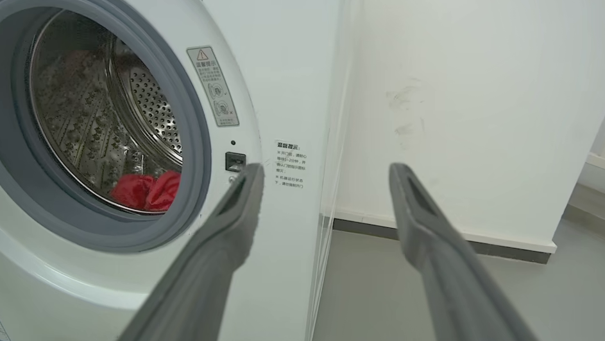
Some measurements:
white wall pixel: (490, 88)
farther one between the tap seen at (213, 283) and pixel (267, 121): no tap in this image
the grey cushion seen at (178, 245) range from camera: no grey cushion visible
pixel (521, 25) z-depth: 71 centimetres
pixel (97, 279) depth value: 49 centimetres
